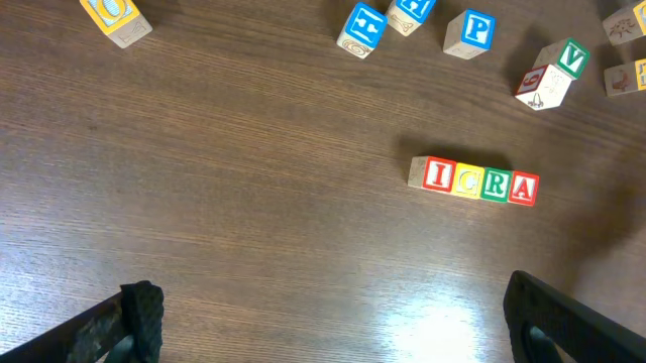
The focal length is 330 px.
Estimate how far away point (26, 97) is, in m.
0.26
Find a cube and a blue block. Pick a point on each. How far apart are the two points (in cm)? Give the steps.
Cube: pixel (546, 82), depth ≈ 31.3 cm
Blue block: pixel (478, 28), depth ≈ 29.7 cm
Offset across the image ≈ 8.5 cm
Depth offset = 31.3 - 29.7 = 1.6 cm
Distance = √(offset across the image² + depth offset²) = √(8.5² + 1.6²) = 8.6 cm
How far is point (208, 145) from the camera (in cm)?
28.7
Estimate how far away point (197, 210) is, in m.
0.29
